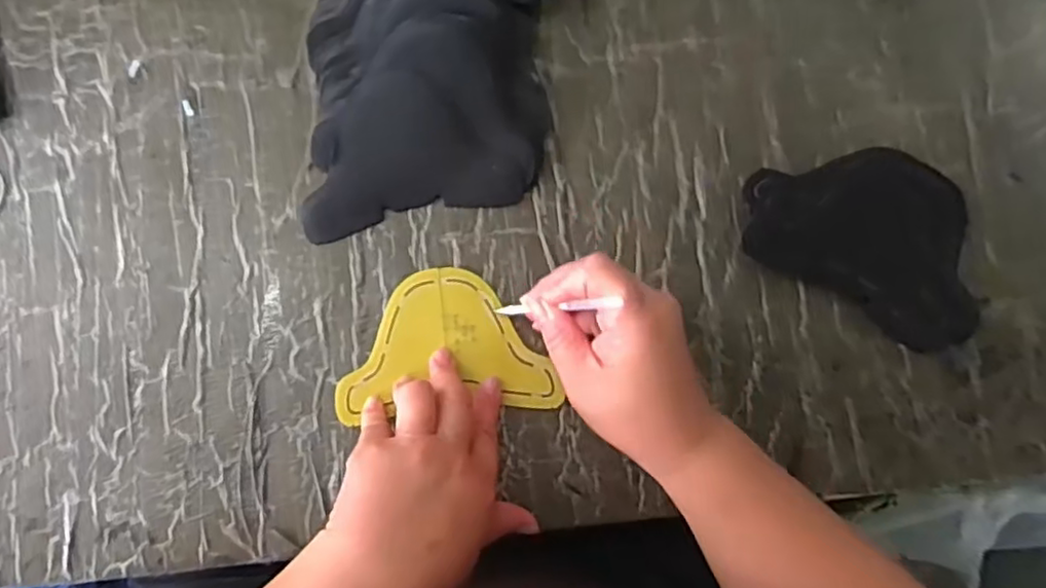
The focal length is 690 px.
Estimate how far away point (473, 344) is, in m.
0.428
